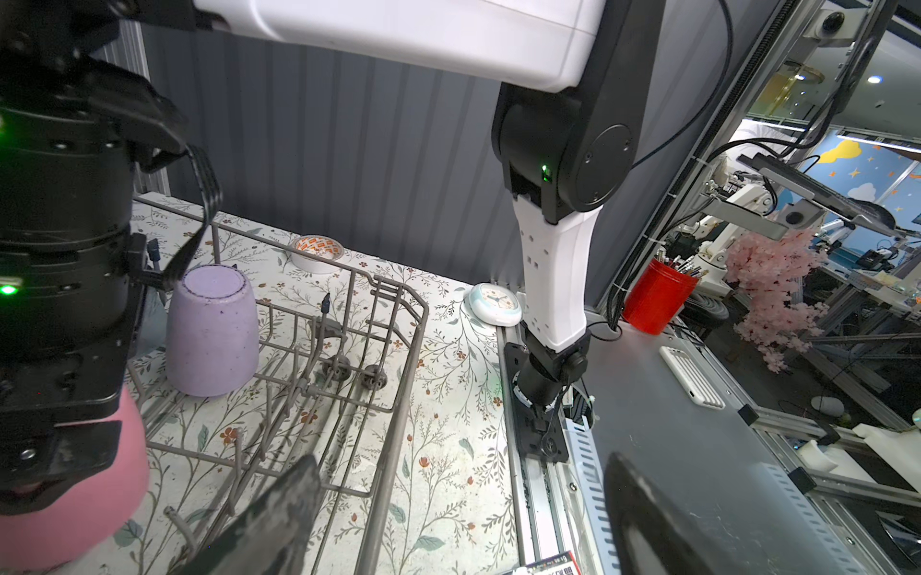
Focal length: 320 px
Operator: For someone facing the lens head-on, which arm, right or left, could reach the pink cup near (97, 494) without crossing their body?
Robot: right
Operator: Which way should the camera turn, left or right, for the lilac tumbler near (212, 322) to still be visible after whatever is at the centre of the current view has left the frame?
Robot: left
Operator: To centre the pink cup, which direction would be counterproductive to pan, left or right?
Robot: right
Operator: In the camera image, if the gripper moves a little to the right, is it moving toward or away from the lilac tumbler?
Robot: away from
